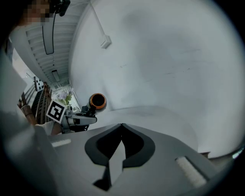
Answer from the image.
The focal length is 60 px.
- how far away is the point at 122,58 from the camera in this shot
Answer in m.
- approximately 0.364 metres
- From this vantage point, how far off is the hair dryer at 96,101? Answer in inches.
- approximately 8.6 inches
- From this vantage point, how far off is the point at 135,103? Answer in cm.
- approximately 46.1 centimetres
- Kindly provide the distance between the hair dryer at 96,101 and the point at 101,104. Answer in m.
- approximately 0.028 metres
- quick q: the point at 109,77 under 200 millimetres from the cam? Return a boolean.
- false
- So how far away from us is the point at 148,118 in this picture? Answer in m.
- approximately 0.274 metres
